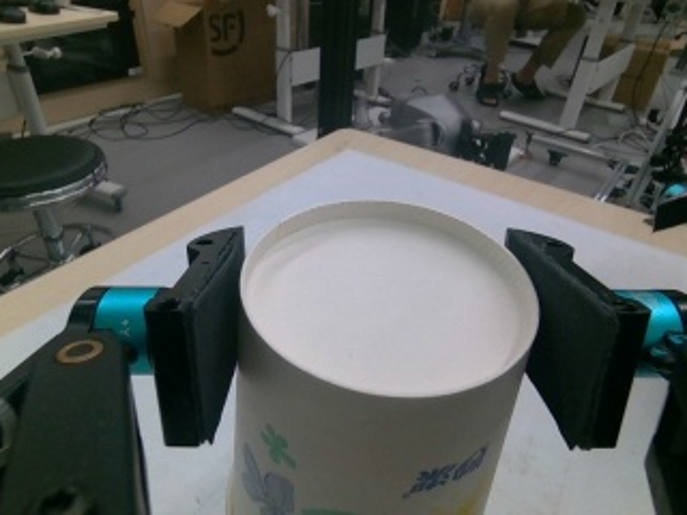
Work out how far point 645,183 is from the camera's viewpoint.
163.8 cm
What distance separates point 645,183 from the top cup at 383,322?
189.6 cm
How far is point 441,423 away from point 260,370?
2.8 cm
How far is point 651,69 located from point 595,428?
334.1 cm
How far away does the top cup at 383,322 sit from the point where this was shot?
7.8 cm
